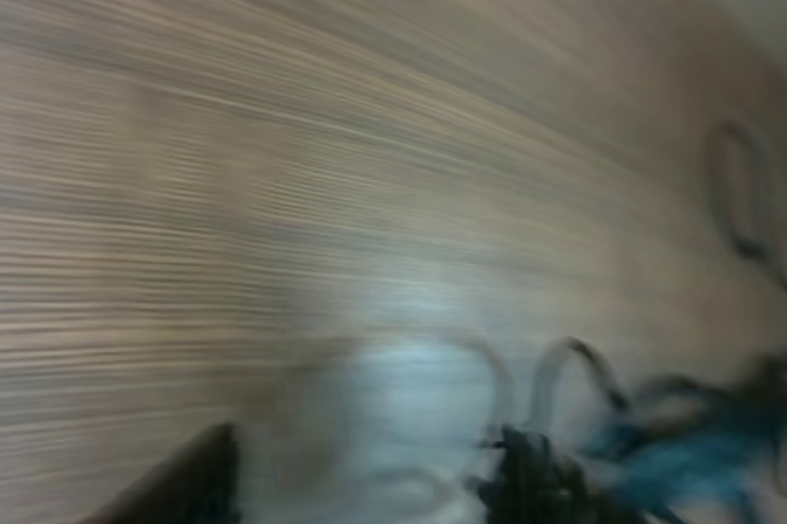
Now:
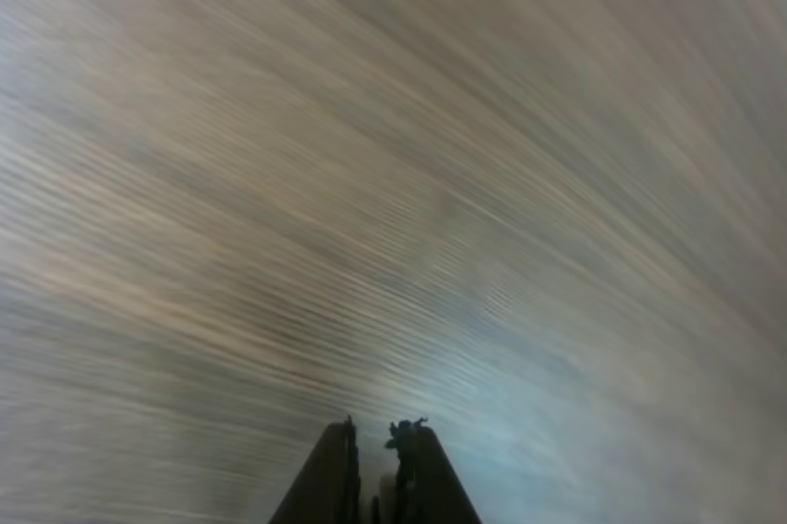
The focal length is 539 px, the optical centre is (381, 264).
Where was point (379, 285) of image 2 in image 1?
[83, 215]
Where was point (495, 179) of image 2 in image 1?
[207, 54]
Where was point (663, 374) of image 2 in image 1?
[495, 216]
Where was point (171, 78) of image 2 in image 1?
out of view
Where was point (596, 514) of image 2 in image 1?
[458, 376]
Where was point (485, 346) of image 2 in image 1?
[260, 246]
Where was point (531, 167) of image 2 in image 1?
[254, 30]
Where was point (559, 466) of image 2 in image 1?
[400, 343]
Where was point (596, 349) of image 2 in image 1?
[406, 212]
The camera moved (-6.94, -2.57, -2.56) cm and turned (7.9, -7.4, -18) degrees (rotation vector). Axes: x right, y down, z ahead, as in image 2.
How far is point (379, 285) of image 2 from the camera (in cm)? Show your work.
Match in image 1: (83, 215)
Lens distortion: small
Without the rotation = (83, 215) rotated by (-7.9, 7.4, 18) degrees = (186, 216)
Shift in x = 186 − 379 = -193 px
Pixels from centre = 186 − 381 = -195 px
Depth = (focal length × move right − pixels from centre × move ahead) / shift = (539 × (-6.94) − (-195) × (-2.56)) / (-193) = (-3740.66 − 499.2) / (-193) = -4239.86 / (-193) = 22.0 cm
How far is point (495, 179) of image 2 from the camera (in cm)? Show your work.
Match in image 1: (207, 54)
Lens distortion: small
Without the rotation = (207, 54) rotated by (-7.9, 7.4, 18) degrees = (343, 109)
Shift in x = 343 − 495 = -152 px
Pixels from centre = 343 − 381 = -38 px
Depth = (focal length × move right − pixels from centre × move ahead) / shift = (539 × (-6.94) − (-38) × (-2.56)) / (-152) = (-3740.66 − 97.28) / (-152) = -3837.94 / (-152) = 25.2 cm
